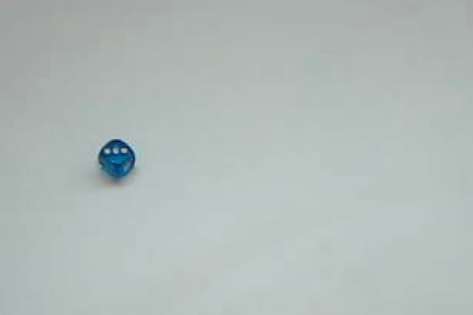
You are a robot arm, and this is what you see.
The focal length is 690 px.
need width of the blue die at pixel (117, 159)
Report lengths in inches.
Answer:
Roughly 0.6 inches.
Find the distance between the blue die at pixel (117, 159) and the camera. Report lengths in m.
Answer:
Roughly 0.280 metres.
